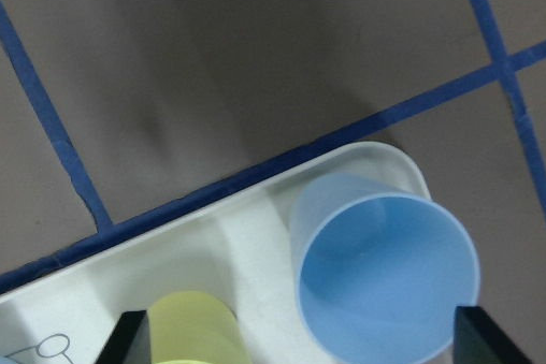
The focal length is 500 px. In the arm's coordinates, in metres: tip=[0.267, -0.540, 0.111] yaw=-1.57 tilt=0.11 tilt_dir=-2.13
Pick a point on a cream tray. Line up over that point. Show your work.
Cream tray: pixel (236, 236)
Spot straight below the gripper: (264, 215)
Offset right in the picture ≈ -0.015 m
Offset up in the picture ≈ -0.011 m
Picture right, in the arm's axes = (cos(yaw), sin(yaw)) = (cos(-1.57), sin(-1.57)) = (0.001, -1.000)
Picture up, in the arm's axes = (-sin(yaw), cos(yaw)) = (1.000, 0.001)
Move = offset right · picture right + offset up · picture up = -0.015 · (0.001, -1.000) + (-0.011) · (1.000, 0.001) = (-0.011, 0.015) m
Target = tip + move = (0.267, -0.540) + (-0.011, 0.015) = (0.256, -0.525) m
Distance to move = √((-0.011)² + 0.015²) = 0.019 m
Lined up already (within 0.02 m)? 0.019 < 0.02, so yes
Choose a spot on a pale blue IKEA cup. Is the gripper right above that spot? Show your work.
Pale blue IKEA cup: pixel (386, 279)
Spot straight below the gripper: (264, 215)
Offset right in the picture ≈ 0.058 m
Offset up in the picture ≈ -0.027 m
Picture right, in the arm's axes = (cos(yaw), sin(yaw)) = (cos(-1.57), sin(-1.57)) = (0.001, -1.000)
Picture up, in the arm's axes = (-sin(yaw), cos(yaw)) = (1.000, 0.001)
Move = offset right · picture right + offset up · picture up = 0.058 · (0.001, -1.000) + (-0.027) · (1.000, 0.001) = (-0.027, -0.058) m
Target = tip + move = (0.267, -0.540) + (-0.027, -0.058) = (0.240, -0.598) m
Distance to move = √((-0.027)² + (-0.058)²) = 0.064 m
Lined up (within 0.02 m)? 0.064 ≥ 0.02, so no
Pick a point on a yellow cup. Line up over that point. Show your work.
Yellow cup: pixel (195, 348)
Spot straight below the gripper: (264, 215)
Offset right in the picture ≈ -0.036 m
Offset up in the picture ≈ -0.034 m
Picture right, in the arm's axes = (cos(yaw), sin(yaw)) = (cos(-1.57), sin(-1.57)) = (0.001, -1.000)
Picture up, in the arm's axes = (-sin(yaw), cos(yaw)) = (1.000, 0.001)
Move = offset right · picture right + offset up · picture up = -0.036 · (0.001, -1.000) + (-0.034) · (1.000, 0.001) = (-0.034, 0.036) m
Target = tip + move = (0.267, -0.540) + (-0.034, 0.036) = (0.233, -0.504) m
Distance to move = √((-0.034)² + 0.036²) = 0.050 m
Lined up already (within 0.02 m)? 0.050 ≥ 0.02, so no
